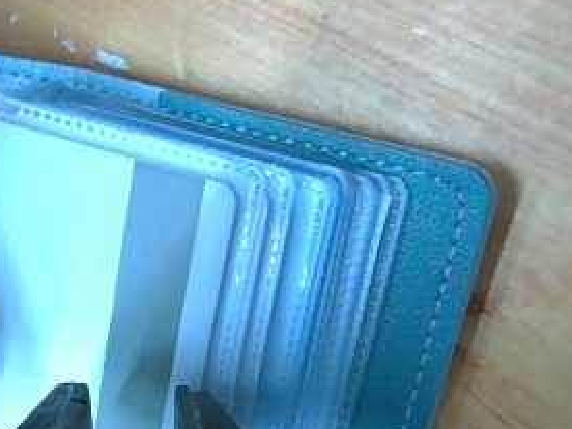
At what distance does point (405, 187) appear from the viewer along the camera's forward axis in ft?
0.455

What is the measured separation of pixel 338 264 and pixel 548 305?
31 millimetres

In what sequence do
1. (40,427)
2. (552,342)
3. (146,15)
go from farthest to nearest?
(146,15) → (552,342) → (40,427)

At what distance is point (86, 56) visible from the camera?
171mm

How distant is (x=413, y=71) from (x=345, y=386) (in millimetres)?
50

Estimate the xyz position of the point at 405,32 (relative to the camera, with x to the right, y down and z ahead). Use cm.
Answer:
(1.7, -2.7, 14.2)

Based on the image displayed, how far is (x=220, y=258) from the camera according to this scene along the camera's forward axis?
0.143 m

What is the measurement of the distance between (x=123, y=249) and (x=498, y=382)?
0.063 metres

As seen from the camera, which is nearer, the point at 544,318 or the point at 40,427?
the point at 40,427

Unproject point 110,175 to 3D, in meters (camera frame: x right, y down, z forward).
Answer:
(-0.029, -0.007, 0.146)

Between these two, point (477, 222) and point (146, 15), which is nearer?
point (477, 222)

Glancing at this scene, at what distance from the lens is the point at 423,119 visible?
5.57 inches

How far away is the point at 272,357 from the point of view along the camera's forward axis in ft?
0.473

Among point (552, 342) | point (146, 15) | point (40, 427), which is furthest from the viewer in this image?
point (146, 15)

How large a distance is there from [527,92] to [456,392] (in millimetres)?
46

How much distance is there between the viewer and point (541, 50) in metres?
0.133

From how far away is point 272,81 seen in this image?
153 mm

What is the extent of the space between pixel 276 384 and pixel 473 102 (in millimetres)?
53

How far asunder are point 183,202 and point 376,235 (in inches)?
1.20

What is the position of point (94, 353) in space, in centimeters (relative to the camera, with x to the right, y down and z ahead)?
(-3.4, 2.4, 15.2)

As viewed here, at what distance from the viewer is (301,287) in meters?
0.141

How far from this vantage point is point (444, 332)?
13.9cm

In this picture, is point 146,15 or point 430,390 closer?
point 430,390
